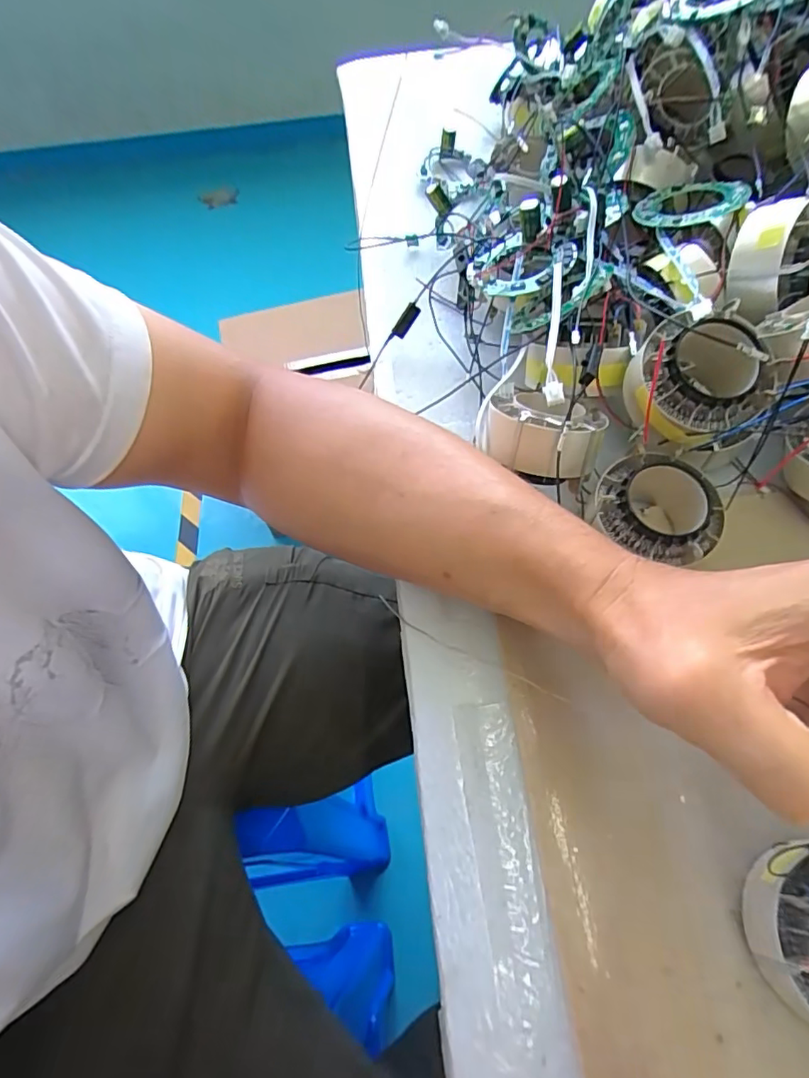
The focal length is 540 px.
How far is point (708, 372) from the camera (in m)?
0.257
